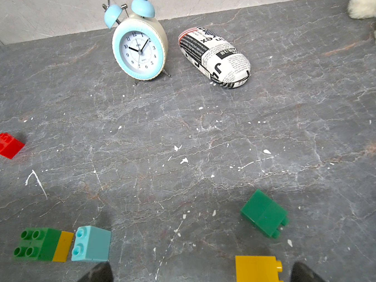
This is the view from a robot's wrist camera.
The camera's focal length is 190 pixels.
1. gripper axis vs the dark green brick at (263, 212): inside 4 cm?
Nope.
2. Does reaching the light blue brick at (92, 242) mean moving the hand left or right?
left
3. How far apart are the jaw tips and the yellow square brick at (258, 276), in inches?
4.1
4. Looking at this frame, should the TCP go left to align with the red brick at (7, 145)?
Yep.
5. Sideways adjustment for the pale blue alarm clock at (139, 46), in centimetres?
left by 10.5
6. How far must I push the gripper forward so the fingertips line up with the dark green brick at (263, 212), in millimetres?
94
